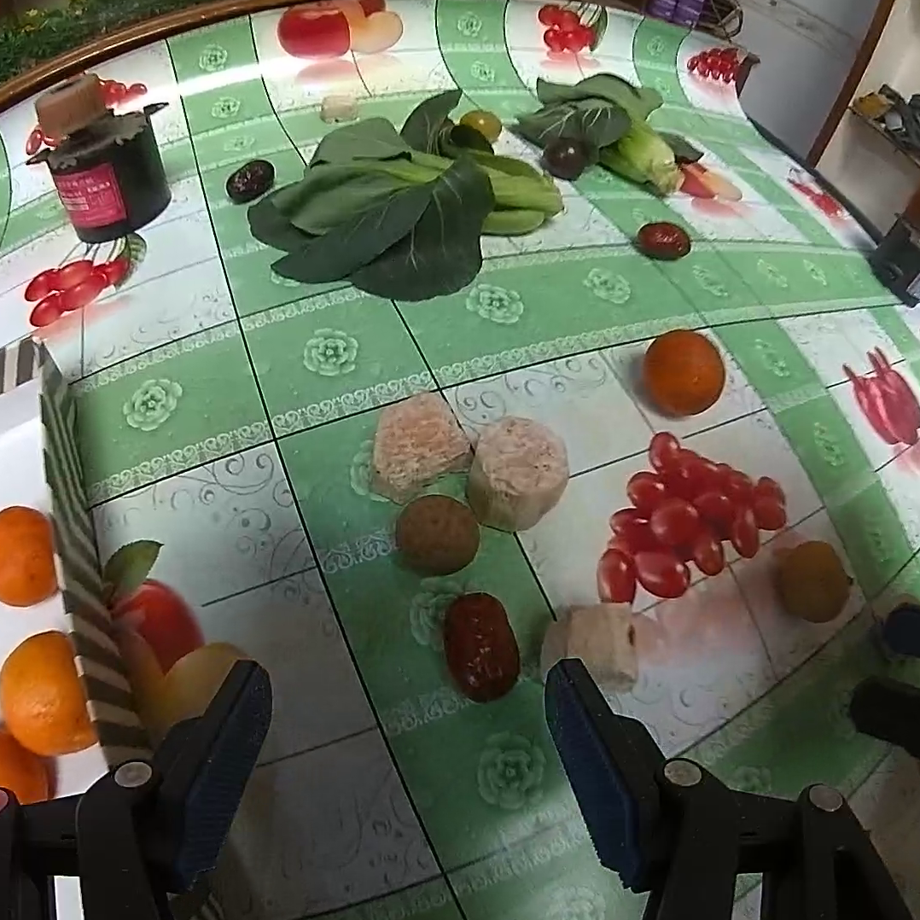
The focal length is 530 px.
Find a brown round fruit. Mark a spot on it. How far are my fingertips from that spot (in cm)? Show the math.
Where the fingertips would meet: pixel (407, 669), depth: about 13.1 cm
Brown round fruit: pixel (437, 534), depth: about 13.8 cm
Ahead = object depth - fingertip depth = 13.8 - 13.1 = 0.7 cm
Right of the fingertips: about 0.8 cm
Down from the fingertips: about -3.4 cm
Distance = sqrt(ahead^2 + right^2 + down^2) = sqrt(0.7^2 + 0.8^2 + (-3.4)^2) = 3.6 cm
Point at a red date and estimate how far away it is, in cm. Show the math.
Position in the image: (480, 645)
Edges: (464, 595), (495, 699)
Size in pixels = sqrt((495 - 464)^2 + (699 - 595)^2) = 109 px
Actual size: about 2.9 cm
Distance = focal length * actual size / size in pixels = 530 * 2.9 / 109 = 14.1 cm
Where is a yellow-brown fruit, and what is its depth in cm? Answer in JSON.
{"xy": [811, 580], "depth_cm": 13.6}
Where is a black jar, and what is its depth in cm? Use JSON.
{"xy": [113, 171], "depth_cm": 17.5}
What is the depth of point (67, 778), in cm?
11.7
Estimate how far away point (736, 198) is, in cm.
26.2
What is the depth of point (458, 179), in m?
0.174
